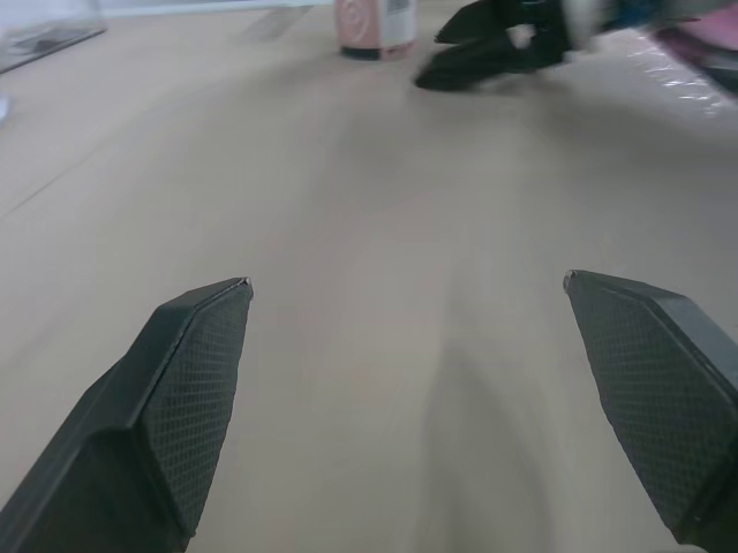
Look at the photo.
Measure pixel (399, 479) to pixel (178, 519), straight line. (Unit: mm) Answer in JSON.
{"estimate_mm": 69}
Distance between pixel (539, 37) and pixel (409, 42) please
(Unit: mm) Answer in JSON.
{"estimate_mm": 129}
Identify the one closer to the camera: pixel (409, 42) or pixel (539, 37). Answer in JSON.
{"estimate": "pixel (539, 37)"}
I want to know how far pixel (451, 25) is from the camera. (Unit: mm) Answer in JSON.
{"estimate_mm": 345}
